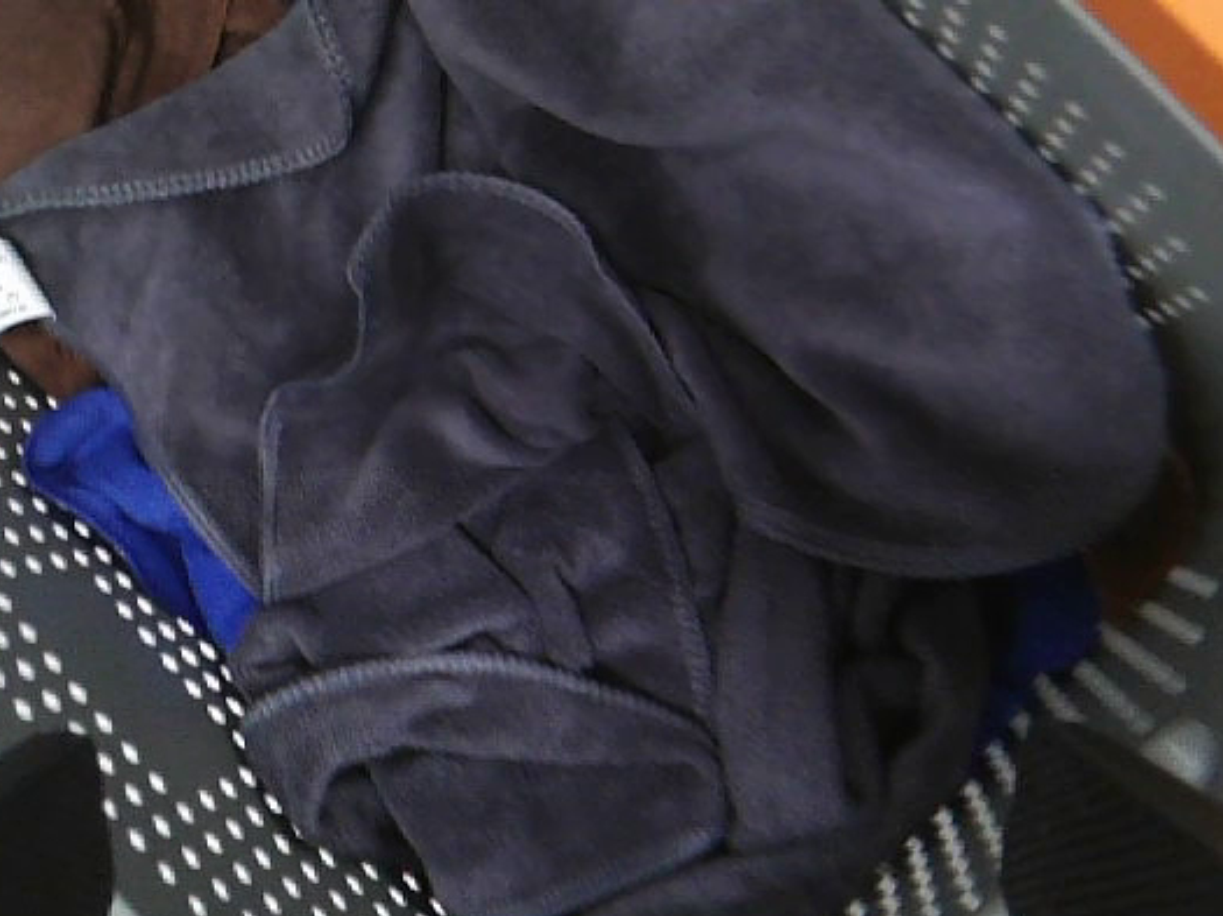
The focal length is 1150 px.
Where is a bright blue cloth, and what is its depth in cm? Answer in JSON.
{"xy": [82, 460], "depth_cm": 34.7}
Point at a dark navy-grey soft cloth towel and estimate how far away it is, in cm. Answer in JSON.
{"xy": [611, 362], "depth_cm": 32.6}
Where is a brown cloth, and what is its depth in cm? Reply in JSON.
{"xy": [36, 71], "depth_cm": 34.3}
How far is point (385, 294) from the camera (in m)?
0.296
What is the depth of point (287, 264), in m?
0.348
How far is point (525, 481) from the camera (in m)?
0.344
